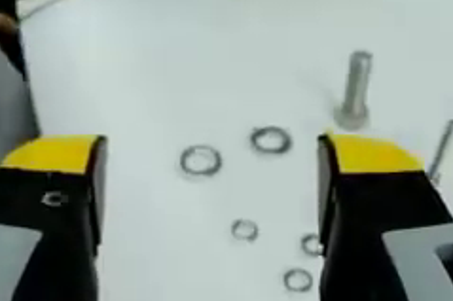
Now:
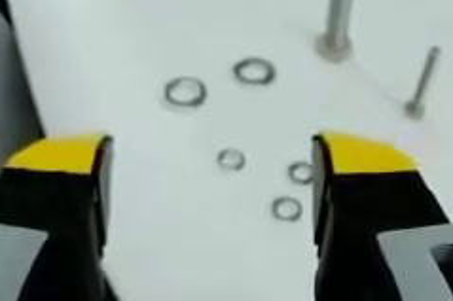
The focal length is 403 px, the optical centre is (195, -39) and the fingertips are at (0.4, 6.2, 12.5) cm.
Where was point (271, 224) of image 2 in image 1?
[282, 294]
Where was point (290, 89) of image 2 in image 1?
[305, 159]
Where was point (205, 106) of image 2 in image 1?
[220, 176]
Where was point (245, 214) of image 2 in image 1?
[256, 283]
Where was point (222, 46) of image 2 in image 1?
[239, 112]
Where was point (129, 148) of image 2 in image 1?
[143, 211]
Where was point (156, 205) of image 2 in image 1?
[167, 272]
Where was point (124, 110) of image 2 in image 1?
[138, 175]
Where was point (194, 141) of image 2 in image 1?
[208, 210]
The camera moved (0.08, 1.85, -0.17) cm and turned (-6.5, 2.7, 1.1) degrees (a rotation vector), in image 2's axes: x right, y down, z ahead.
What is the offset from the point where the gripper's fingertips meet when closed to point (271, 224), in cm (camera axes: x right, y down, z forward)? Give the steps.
Match in image 1: (282, 294)
Lens distortion: too large to triangulate
Depth by eye ≈ 19.3 cm
Right of the camera ≈ 4.4 cm
Down from the camera ≈ 15.2 cm
Offset = (right, down, depth) − fingertips = (4.4, 15.2, 19.3) − (0.4, 6.2, 12.5) = (4.0, 9.0, 6.8) cm
Between the fingers? no
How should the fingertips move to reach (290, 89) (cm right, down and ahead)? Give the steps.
Match in image 1: (305, 159)
Lens distortion: too large to triangulate
Depth by eye ≈ 30.1 cm
Right of the camera ≈ 7.6 cm
Down from the camera ≈ 10.2 cm
Offset = (right, down, depth) − fingertips = (7.6, 10.2, 30.1) − (0.4, 6.2, 12.5) = (7.2, 4.0, 17.6) cm
Between the fingers? no
